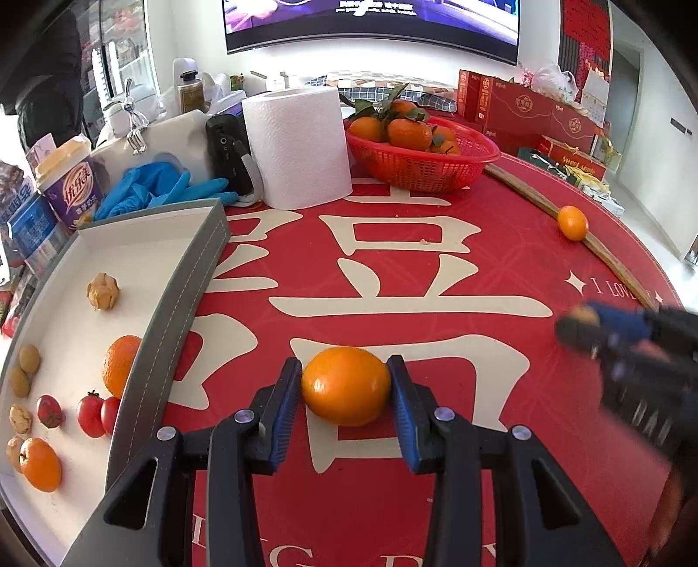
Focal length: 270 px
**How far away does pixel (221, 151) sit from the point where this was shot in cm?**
Pixel (221, 151) lies at roughly 20.1 cm from the camera.

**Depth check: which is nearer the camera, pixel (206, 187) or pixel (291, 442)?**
Comparing how far pixel (206, 187) and pixel (291, 442) are from the camera, the nearer is pixel (291, 442).

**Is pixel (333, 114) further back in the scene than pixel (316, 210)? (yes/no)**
No

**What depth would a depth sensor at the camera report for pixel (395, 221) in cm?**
The range from the camera to pixel (395, 221) is 20.3 cm.

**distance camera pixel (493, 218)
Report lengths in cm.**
The z-distance from the camera to pixel (493, 218) is 21.0 cm.

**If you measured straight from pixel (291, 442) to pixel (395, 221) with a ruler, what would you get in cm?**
The vector from pixel (291, 442) to pixel (395, 221) has a length of 17.1 cm.

